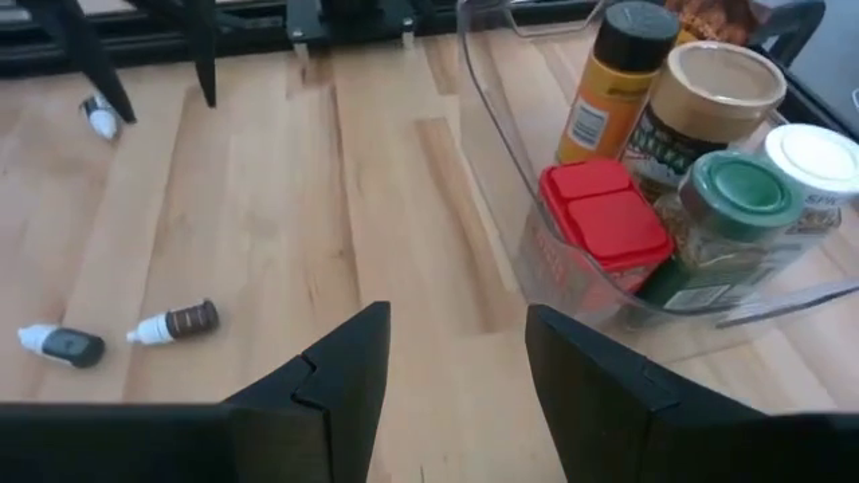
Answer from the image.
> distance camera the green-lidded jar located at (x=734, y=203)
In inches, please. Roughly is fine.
7 inches
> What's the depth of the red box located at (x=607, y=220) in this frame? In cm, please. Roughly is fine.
21 centimeters
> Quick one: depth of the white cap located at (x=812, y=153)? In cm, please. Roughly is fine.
19 centimeters
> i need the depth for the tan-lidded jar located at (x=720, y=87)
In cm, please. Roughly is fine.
22 centimeters
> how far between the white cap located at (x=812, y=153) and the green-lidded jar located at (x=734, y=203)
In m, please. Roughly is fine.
0.05 meters
